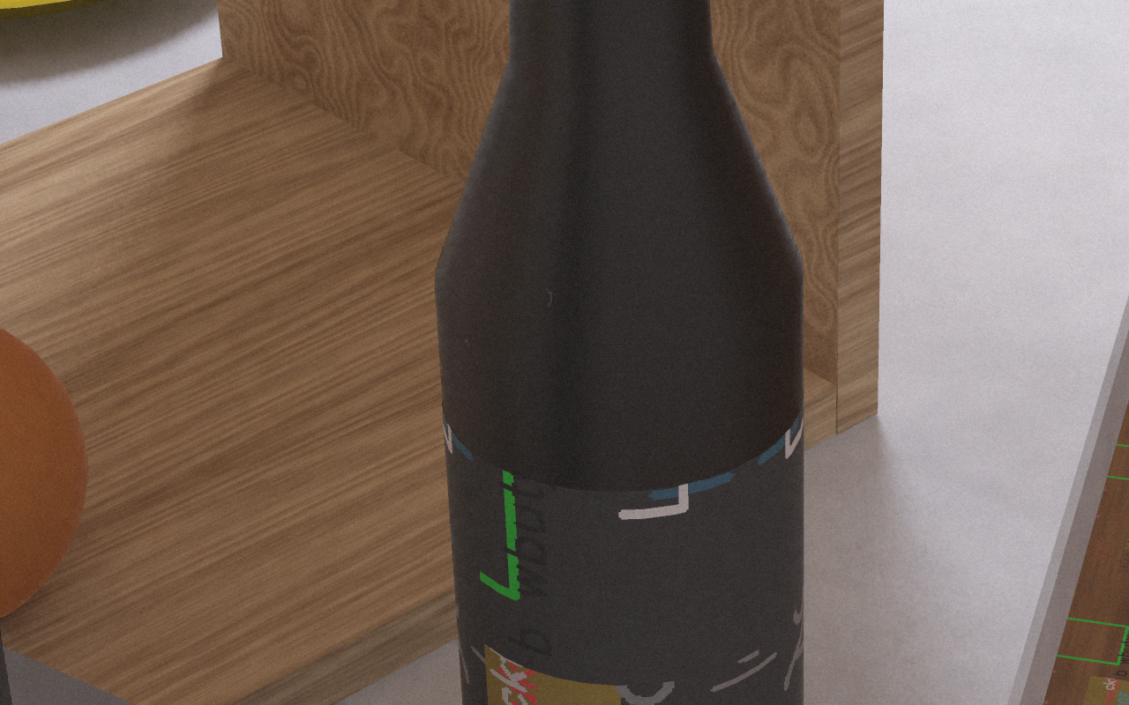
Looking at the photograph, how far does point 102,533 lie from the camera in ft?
2.263

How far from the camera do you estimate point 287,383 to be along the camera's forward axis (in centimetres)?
73.8

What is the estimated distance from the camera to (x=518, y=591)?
20.94 inches

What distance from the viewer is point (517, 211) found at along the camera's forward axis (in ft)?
1.650

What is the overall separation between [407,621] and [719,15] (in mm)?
153

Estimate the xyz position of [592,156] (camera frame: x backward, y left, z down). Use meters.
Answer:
(-0.496, -0.004, -0.030)

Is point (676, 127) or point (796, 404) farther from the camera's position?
point (796, 404)

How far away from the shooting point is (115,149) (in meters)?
0.839

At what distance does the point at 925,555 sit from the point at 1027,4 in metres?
0.273

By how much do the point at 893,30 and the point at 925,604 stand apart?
10.73 inches

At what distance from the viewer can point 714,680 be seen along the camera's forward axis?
1.765 ft

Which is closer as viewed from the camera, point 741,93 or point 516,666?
point 516,666

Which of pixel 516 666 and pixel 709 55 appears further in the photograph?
pixel 516 666

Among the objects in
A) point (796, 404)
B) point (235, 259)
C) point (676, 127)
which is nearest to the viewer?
point (676, 127)

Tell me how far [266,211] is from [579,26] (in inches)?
12.94

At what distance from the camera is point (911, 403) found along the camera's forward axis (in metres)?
0.746

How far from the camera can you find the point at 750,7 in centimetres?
70.2

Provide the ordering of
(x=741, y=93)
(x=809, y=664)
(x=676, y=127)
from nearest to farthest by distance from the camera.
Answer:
(x=676, y=127), (x=809, y=664), (x=741, y=93)

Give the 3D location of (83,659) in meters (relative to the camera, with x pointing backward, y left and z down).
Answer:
(-0.652, 0.097, 0.062)

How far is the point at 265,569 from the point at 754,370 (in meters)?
0.193

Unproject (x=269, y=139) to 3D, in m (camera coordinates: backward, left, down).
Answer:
(-0.840, 0.076, -0.055)

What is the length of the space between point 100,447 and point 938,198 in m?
0.234

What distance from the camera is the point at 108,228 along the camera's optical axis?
80.3cm
